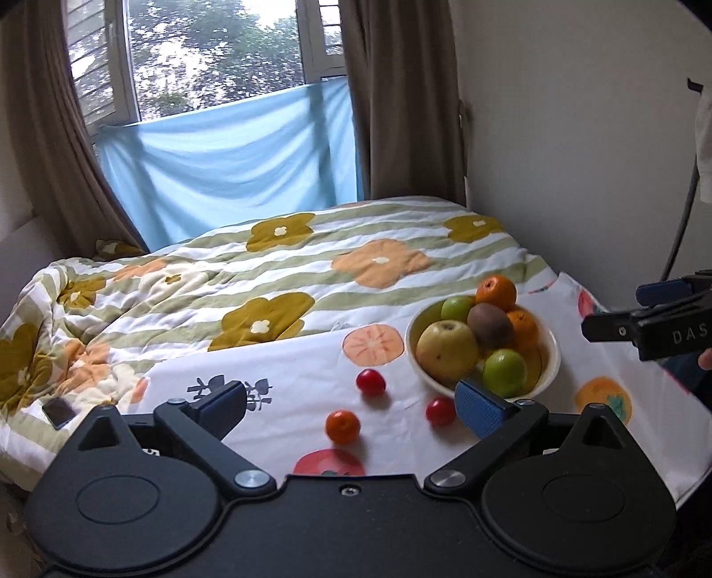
Operator: Say the depth of the spot at (233,186).
Robot: 1506 millimeters
Operator: farther from camera: the red cherry tomato at pixel (370,381) or the small orange at pixel (341,426)?
Robot: The red cherry tomato
Operator: The kiwi at pixel (490,325) to the white printed cloth at pixel (285,378), how far?
Robot: 260 millimeters
Operator: Next: the white printed cloth at pixel (285,378) or the yellow-green apple at pixel (446,350), which is closer to the camera?
Robot: The yellow-green apple
Operator: The spot at (328,356) and the spot at (361,280): which of them is farther from the lens?
Robot: The spot at (361,280)
Operator: Can you tell how far the cream bowl at pixel (548,363) is from the camera?
Robot: 354 millimeters
